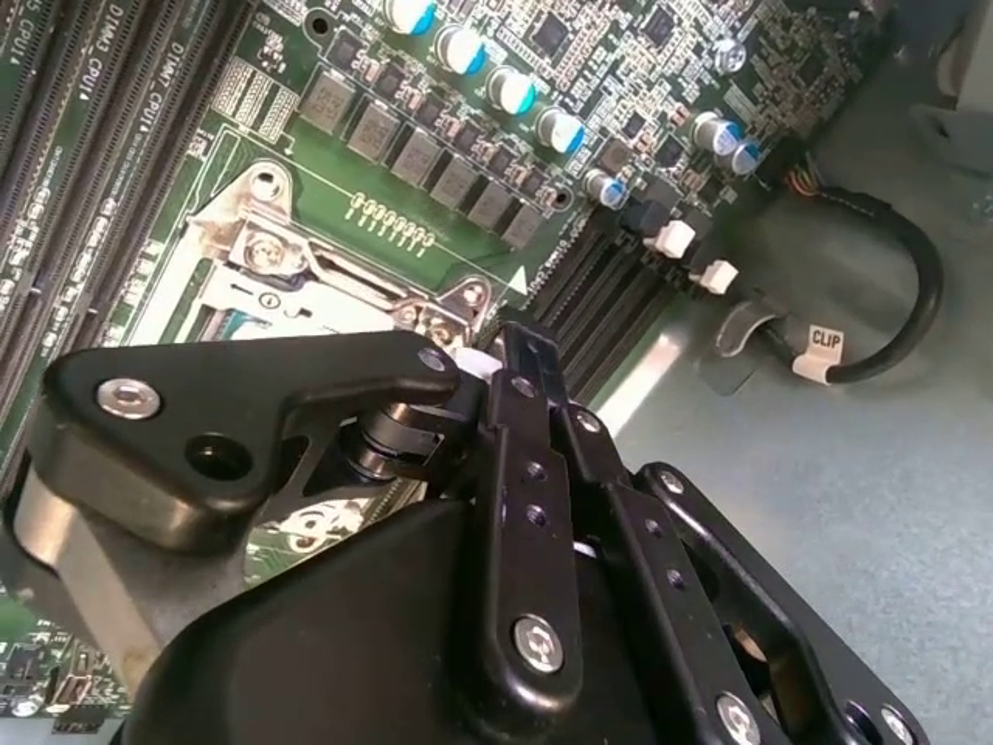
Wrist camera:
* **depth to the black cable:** 5.5 in
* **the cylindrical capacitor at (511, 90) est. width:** 0.4 in
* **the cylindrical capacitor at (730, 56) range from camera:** 5.8 in
